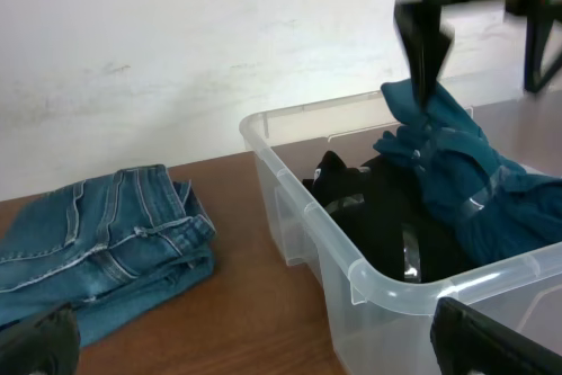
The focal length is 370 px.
If this photo were flipped top-to-bottom, on which side would the teal garment @ (513, 211) appear, right or left?
Answer:
Right
Does the black garment @ (371, 196) come before or after the image centre in a left-to-right scan?
Answer:
After
Stitching this image onto the left end of a panorama, would the teal garment @ (513, 211) sit nearer the stitch line than the far edge?
Answer:
Yes
